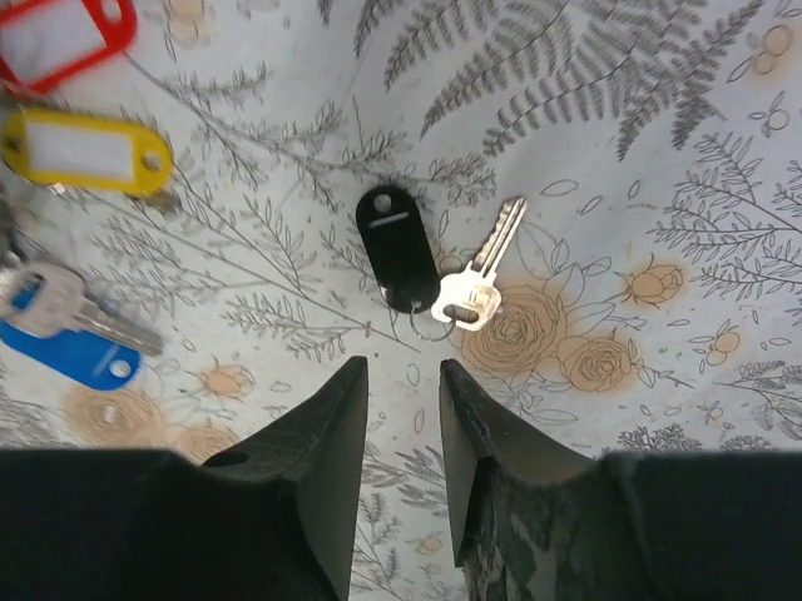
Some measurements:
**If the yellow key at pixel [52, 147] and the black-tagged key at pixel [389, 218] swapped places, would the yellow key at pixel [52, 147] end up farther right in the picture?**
yes

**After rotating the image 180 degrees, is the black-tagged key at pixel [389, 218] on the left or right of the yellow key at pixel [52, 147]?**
left

